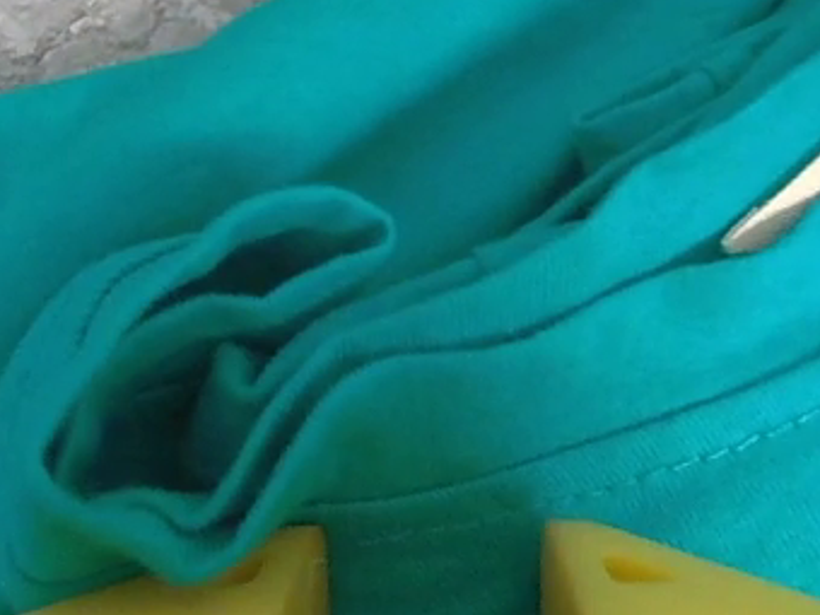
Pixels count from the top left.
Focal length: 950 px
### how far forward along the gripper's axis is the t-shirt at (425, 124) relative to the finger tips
2.9 cm.

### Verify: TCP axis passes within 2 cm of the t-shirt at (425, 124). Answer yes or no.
No.

